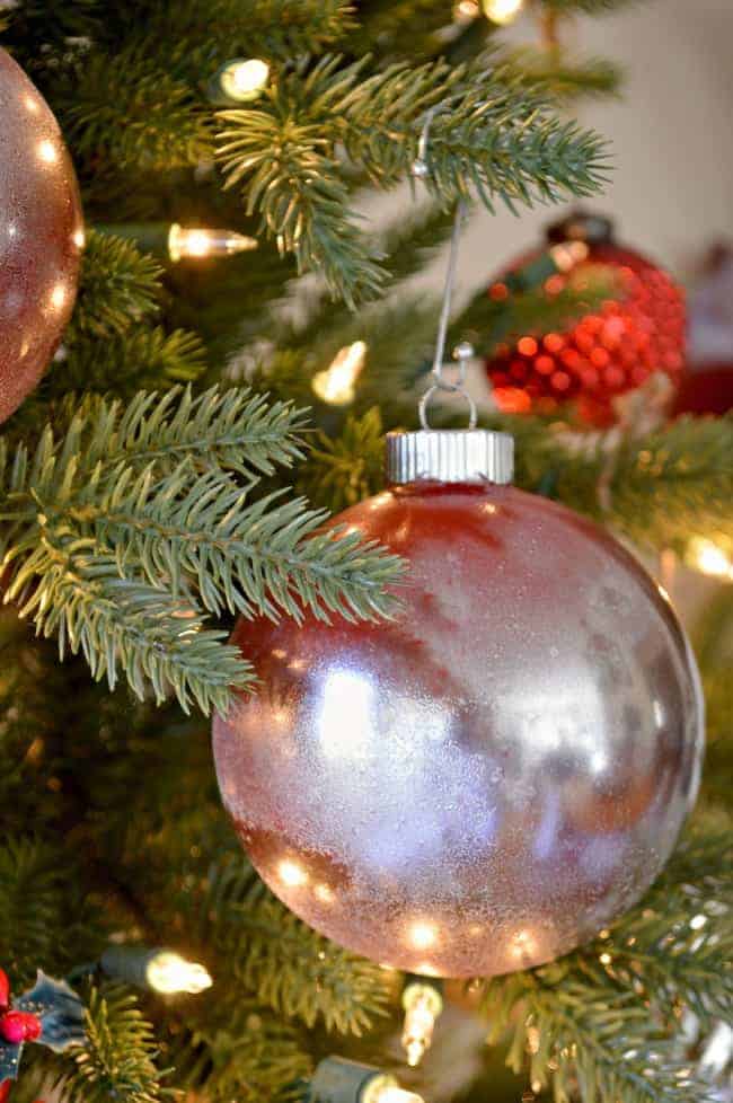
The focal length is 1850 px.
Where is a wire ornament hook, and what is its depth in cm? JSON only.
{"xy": [444, 312], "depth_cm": 32.8}
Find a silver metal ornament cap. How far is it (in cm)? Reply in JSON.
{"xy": [450, 456], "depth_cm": 32.2}
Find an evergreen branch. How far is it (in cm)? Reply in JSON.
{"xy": [387, 151], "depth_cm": 31.8}
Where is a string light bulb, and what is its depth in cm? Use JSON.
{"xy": [156, 970], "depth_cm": 33.3}
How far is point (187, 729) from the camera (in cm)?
39.2
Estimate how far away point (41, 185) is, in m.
0.282
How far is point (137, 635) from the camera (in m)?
0.283
